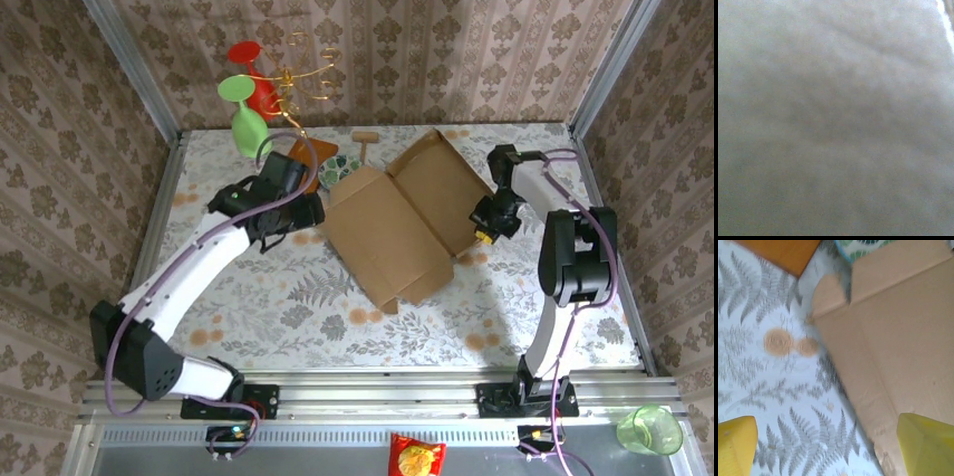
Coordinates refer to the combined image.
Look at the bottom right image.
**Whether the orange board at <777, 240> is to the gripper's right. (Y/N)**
N

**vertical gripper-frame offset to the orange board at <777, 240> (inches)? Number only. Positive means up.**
3.3

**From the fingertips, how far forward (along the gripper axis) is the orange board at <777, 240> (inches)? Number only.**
9.8

